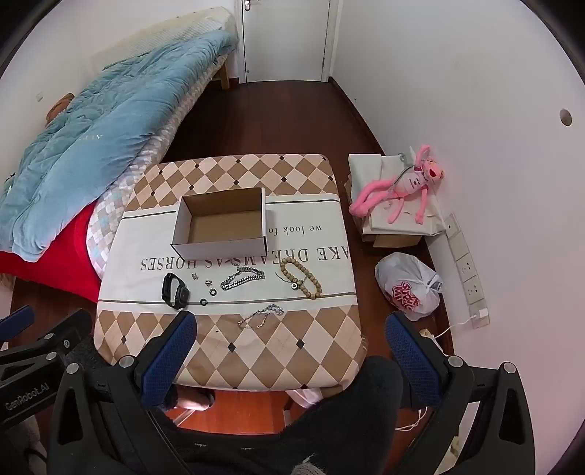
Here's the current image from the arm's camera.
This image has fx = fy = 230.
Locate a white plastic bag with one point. (x=411, y=288)
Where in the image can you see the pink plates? I can't see the pink plates here.
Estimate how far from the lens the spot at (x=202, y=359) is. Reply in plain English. It's about 34.5cm away.
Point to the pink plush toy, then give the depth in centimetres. (x=402, y=186), 82.4cm
